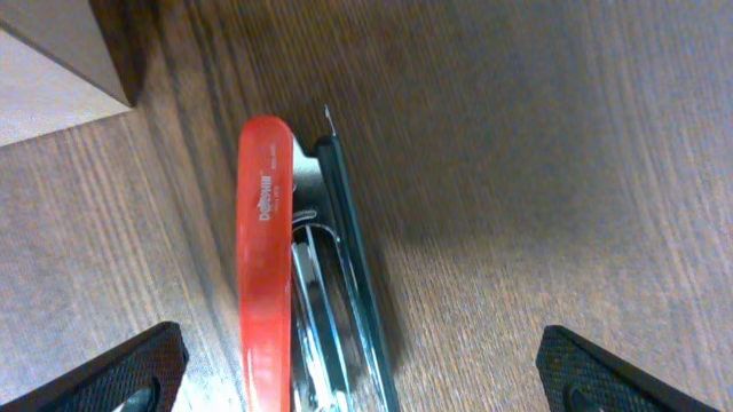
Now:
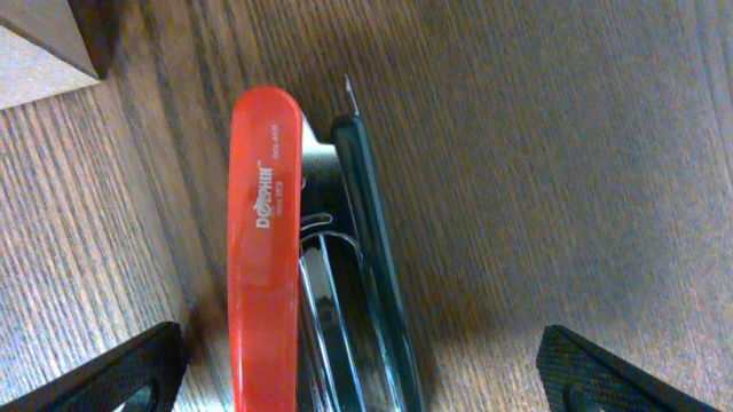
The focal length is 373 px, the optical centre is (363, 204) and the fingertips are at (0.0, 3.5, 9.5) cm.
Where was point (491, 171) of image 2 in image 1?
[441, 176]
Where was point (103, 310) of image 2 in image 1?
[134, 290]
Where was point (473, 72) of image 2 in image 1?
[425, 100]
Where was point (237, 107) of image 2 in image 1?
[243, 131]
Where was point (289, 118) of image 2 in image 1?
[283, 139]
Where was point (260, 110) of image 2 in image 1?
[261, 133]
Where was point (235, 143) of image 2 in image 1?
[242, 158]
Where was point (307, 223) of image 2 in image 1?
[297, 218]
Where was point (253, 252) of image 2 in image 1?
[257, 238]
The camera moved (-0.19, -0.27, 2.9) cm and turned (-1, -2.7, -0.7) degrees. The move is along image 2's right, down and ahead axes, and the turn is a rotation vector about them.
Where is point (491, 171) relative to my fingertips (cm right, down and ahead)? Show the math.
Match in image 1: (441, 176)
Lens distortion: small
Without the rotation = (441, 176) rotated by (1, 2.7, 0.7) degrees = (460, 170)
Parallax in x = 460 - 491 = -31 px
Pixels from centre = 460 - 363 = 97 px
Depth = (focal length * move right - pixels from centre * move ahead) / parallax = (373 * (-0.19) - 97 * 2.9) / (-31) = (-70.87 - 281.3) / (-31) = -352.17 / (-31) = 11.4 cm
Right of the camera = (x - centre x) * depth / focal length = (491 - 363) * 11.4 / 373 = 3.9 cm
Down from the camera = (y - centre y) * depth / focal length = (171 - 204) * 11.4 / 373 = -1.0 cm
Offset = (right, down, depth) - fingertips = (3.9, -1.0, 11.4) - (0.0, 3.5, 9.5) = (3.9, -4.5, 1.9) cm
Would the fingertips close on that exact spot? no
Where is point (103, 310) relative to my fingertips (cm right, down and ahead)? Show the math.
Match in image 1: (134, 290)
Lens distortion: small
Without the rotation = (134, 290) rotated by (1, 2.7, 0.7) degrees = (157, 278)
Parallax in x = 157 - 103 = 54 px
Pixels from centre = 157 - 363 = -206 px
Depth = (focal length * move right - pixels from centre * move ahead) / parallax = (373 * (-0.19) - (-206) * 2.9) / 54 = (-70.87 - (-597.4)) / 54 = 526.53 / 54 = 9.8 cm
Right of the camera = (x - centre x) * depth / focal length = (103 - 363) * 9.8 / 373 = -6.8 cm
Down from the camera = (y - centre y) * depth / focal length = (310 - 204) * 9.8 / 373 = 2.8 cm
Offset = (right, down, depth) - fingertips = (-6.8, 2.8, 9.8) - (0.0, 3.5, 9.5) = (-6.8, -0.7, 0.3) cm
Would the fingertips close on that exact spot? no
